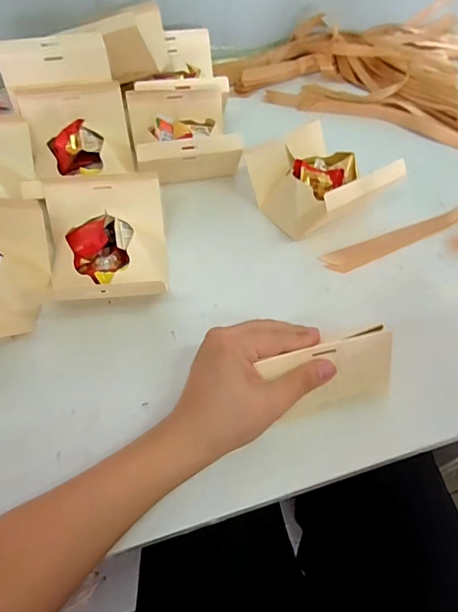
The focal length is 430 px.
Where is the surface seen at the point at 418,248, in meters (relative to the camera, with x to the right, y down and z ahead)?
(0.224, -0.068, 0.508)

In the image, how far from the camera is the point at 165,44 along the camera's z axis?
65.0cm

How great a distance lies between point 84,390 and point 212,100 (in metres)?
0.42

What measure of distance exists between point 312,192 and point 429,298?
18.2cm

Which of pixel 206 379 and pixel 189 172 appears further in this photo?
pixel 189 172

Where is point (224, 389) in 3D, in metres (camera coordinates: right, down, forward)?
(-0.003, 0.064, 0.328)

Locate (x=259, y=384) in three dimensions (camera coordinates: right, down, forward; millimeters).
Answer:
(24, 61, 337)

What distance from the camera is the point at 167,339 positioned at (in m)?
0.44

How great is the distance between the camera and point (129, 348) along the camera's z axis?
430 mm

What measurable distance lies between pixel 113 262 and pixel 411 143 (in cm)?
47.4

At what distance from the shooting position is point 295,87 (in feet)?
2.31

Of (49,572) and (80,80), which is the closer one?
(49,572)

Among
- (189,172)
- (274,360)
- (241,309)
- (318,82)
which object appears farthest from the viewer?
(318,82)

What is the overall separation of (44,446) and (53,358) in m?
0.09

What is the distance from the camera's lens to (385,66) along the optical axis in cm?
72.6

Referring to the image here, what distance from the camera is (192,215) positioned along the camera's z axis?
520 mm

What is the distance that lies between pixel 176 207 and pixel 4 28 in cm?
44.3

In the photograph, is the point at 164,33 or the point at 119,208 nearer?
the point at 119,208

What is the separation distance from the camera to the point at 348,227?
21.77 inches

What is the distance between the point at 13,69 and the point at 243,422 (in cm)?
49.0

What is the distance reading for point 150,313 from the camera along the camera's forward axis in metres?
0.45

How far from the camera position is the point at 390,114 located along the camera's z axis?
649mm

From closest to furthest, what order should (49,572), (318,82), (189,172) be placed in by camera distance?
(49,572)
(189,172)
(318,82)
